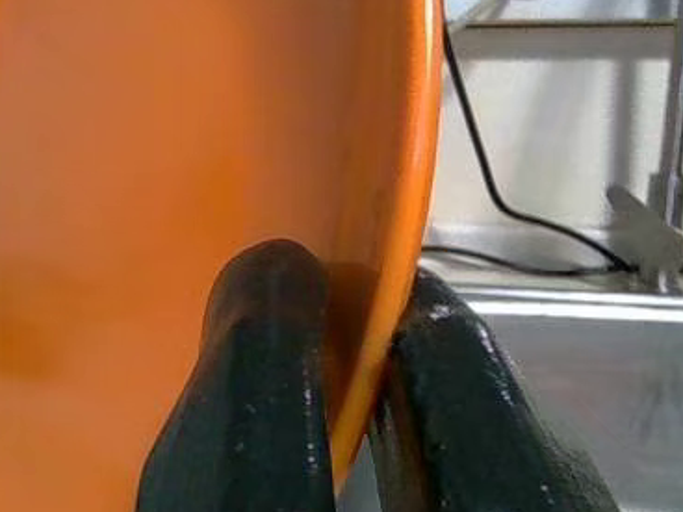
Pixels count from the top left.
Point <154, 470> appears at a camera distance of 6.3 cm.
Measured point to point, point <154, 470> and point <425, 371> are 2.6 cm apart.
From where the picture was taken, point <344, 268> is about 9.2 cm away.
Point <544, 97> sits 63.4 cm from the camera.
